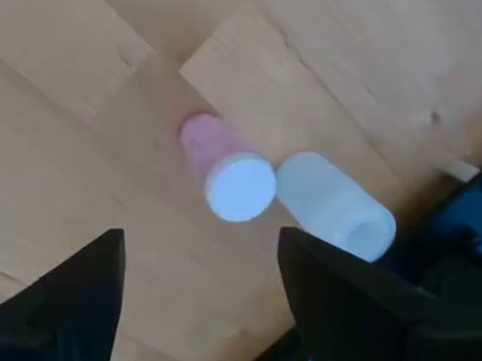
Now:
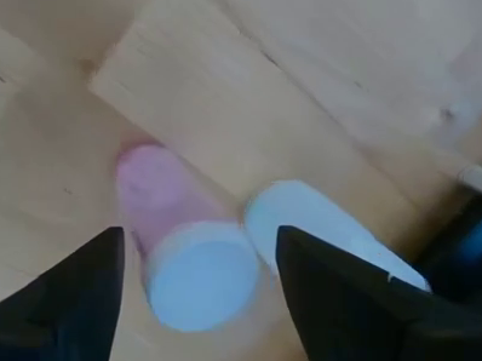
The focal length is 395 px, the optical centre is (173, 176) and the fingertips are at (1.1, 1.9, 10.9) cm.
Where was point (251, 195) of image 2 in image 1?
[282, 160]
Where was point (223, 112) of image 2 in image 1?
[267, 97]
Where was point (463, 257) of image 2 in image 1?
[438, 228]
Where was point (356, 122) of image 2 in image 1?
[364, 116]
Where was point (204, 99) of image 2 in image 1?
[254, 87]
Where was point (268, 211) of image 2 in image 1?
[293, 171]
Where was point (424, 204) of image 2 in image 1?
[413, 186]
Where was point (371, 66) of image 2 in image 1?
[377, 75]
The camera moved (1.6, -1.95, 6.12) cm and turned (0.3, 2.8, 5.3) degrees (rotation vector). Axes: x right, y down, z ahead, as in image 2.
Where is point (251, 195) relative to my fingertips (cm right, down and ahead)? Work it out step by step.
Same point in image 1: (282, 160)
Lens distortion: small
With the camera's turn undone = (282, 160) rotated by (-0.3, -2.8, -5.3) degrees = (260, 153)
Disparity in y = 153 − 195 = -42 px
Pixels from centre = 153 − 176 = -23 px
Depth = (focal length × move down − pixels from centre × move ahead) ÷ disparity = (395 × (-1.95) − (-23) × 6.12) ÷ (-42) = (-770.25 − (-140.76)) ÷ (-42) = -629.49 ÷ (-42) = 15.0 cm
Right of the camera = (x − centre x) × depth ÷ focal length = (251 − 173) × 15.0 ÷ 395 = 3.0 cm
Down from the camera = (y − centre y) × depth ÷ focal length = (195 − 176) × 15.0 ÷ 395 = 0.7 cm
Offset = (right, down, depth) − fingertips = (3.0, 0.7, 15.0) − (1.1, 1.9, 10.9) = (1.9, -1.2, 4.1) cm
Would closing now pinch that exact spot? no
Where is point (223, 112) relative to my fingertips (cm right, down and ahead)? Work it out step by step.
Same point in image 1: (267, 97)
Lens distortion: small
With the camera's turn undone = (267, 97) rotated by (-0.3, -2.8, -5.3) degrees = (239, 93)
Disparity in y = 93 − 112 = -19 px
Pixels from centre = 93 − 176 = -83 px
Depth = (focal length × move down − pixels from centre × move ahead) ÷ disparity = (395 × (-1.95) − (-83) × 6.12) ÷ (-19) = (-770.25 − (-507.96)) ÷ (-19) = -262.29 ÷ (-19) = 13.8 cm
Right of the camera = (x − centre x) × depth ÷ focal length = (223 − 173) × 13.8 ÷ 395 = 1.7 cm
Down from the camera = (y − centre y) × depth ÷ focal length = (112 − 176) × 13.8 ÷ 395 = -2.2 cm
Offset = (right, down, depth) − fingertips = (1.7, -2.2, 13.8) − (1.1, 1.9, 10.9) = (0.6, -4.1, 2.9) cm
Would closing now pinch that exact spot? no
